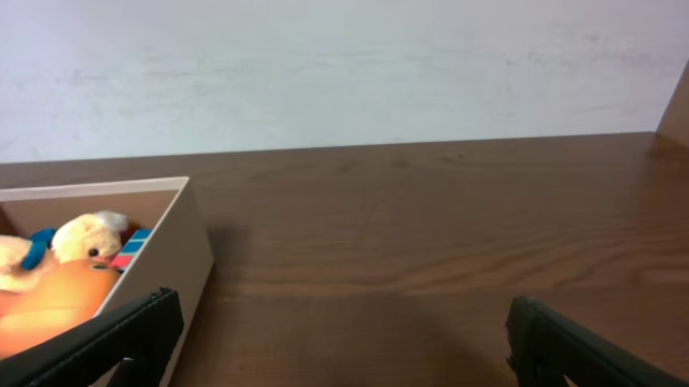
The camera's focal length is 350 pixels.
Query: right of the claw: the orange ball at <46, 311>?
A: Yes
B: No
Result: B: No
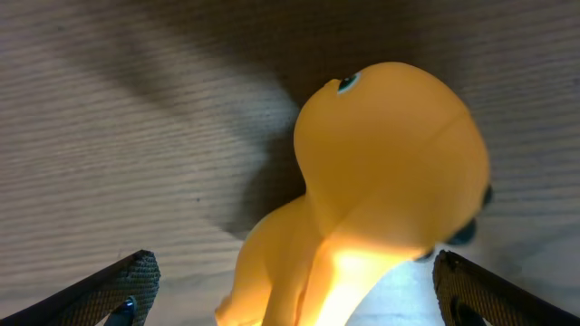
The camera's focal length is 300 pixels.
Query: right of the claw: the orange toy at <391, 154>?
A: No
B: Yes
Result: B: Yes
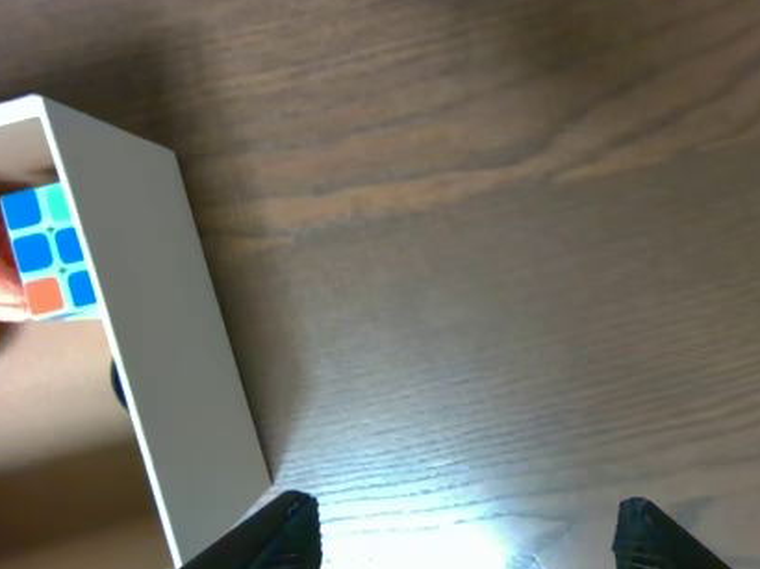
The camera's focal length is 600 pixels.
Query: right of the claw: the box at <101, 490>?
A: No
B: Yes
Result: A: No
